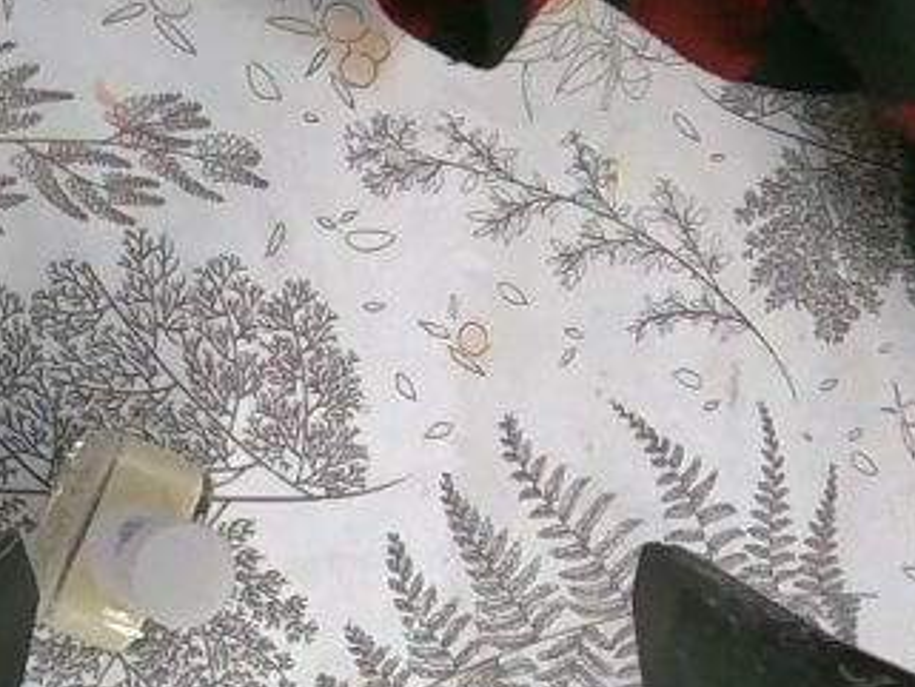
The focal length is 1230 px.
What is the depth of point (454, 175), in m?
0.27
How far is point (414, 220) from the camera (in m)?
0.26
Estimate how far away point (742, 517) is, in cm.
29.9
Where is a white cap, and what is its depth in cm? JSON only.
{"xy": [169, 560], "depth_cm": 17.8}
